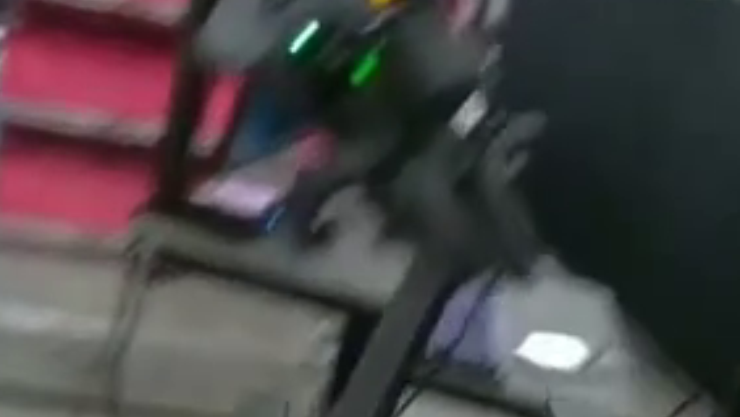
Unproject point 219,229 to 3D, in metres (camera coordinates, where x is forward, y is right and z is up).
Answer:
(1.249, -0.223, -0.032)

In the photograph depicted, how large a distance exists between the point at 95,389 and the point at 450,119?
2195 mm

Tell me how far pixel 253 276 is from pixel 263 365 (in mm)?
1662

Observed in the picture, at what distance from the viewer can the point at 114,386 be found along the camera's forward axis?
8.162ft

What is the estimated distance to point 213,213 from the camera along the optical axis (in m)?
1.270

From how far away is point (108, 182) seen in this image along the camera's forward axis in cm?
246.1

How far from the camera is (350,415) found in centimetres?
75.8

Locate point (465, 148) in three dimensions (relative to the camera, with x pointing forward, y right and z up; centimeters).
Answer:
(53.5, 5.9, 3.7)

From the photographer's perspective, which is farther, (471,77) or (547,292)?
(547,292)

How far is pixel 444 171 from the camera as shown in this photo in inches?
20.55

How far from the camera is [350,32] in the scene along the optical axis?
53.5 centimetres

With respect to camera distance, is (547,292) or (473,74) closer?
(473,74)

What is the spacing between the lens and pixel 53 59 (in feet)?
7.591

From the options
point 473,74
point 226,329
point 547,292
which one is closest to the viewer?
point 473,74

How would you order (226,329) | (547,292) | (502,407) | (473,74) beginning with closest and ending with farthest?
(473,74) < (502,407) < (547,292) < (226,329)

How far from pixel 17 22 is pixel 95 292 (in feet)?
3.119

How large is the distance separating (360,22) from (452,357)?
0.735 metres

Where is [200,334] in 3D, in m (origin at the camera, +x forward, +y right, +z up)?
(2.922, -0.590, -0.440)

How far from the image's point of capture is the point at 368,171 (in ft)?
1.712

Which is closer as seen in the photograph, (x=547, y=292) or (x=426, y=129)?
(x=426, y=129)

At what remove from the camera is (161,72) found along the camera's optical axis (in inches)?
93.77

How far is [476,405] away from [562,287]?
53.7 cm

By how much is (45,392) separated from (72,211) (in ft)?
1.760
